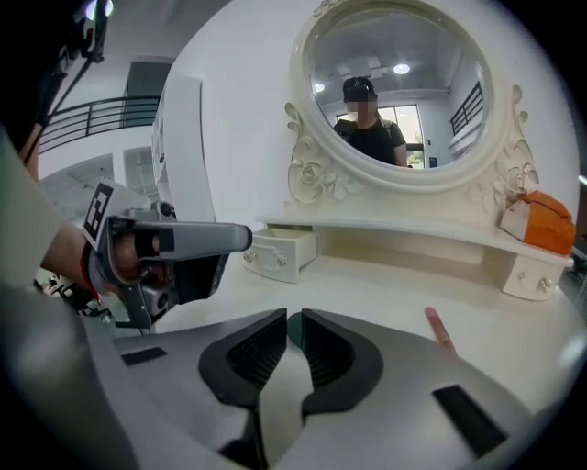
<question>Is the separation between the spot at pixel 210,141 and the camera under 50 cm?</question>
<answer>no</answer>
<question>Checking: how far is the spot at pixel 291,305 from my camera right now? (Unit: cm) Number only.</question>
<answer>18.5</answer>
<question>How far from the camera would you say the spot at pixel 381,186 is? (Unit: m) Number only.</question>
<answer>0.264</answer>
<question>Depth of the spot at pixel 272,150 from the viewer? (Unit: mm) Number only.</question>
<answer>449</answer>
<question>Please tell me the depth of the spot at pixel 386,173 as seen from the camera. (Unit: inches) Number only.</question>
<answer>9.5</answer>
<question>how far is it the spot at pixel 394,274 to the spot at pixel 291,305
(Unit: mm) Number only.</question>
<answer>191</answer>
